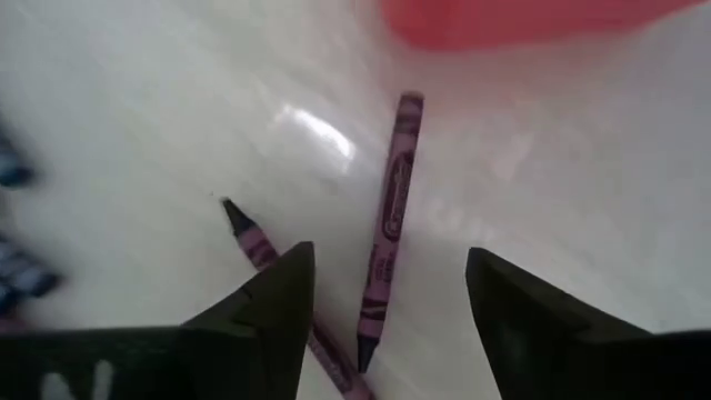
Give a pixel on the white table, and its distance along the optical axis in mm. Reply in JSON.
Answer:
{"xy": [146, 122], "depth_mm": 123}

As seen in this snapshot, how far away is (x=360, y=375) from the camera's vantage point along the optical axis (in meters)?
0.119

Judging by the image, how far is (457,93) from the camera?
12.7 cm

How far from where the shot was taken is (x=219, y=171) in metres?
0.122

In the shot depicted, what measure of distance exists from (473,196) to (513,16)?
65mm

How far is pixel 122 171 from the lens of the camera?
0.398ft

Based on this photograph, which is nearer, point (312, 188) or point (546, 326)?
point (546, 326)

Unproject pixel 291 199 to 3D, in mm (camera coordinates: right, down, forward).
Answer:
(-22, -1, 123)

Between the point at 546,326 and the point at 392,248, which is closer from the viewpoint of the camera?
the point at 546,326

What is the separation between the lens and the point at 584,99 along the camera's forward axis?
0.128 metres

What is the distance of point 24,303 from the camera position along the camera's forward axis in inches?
4.55

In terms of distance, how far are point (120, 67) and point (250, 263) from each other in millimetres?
82

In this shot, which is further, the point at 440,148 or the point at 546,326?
the point at 440,148

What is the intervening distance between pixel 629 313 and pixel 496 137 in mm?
76

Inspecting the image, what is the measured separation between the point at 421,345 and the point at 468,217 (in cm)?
4.6

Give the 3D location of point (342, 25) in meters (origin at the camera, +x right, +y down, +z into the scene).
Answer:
(-0.005, -0.062, 0.127)

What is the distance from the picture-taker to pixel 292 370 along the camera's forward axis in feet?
0.263

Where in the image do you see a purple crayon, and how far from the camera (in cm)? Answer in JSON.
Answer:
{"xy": [389, 223], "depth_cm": 11.9}

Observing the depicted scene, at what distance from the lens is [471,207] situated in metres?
0.124
